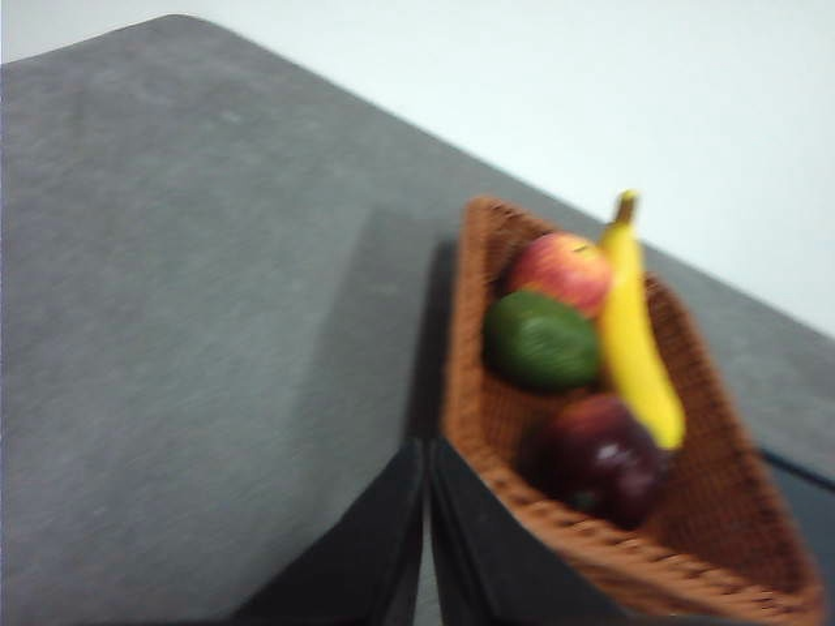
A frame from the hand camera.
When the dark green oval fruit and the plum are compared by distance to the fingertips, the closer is the plum.
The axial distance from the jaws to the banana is eleven inches.
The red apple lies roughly eleven inches from the fingertips.
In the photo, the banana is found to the right of the gripper.
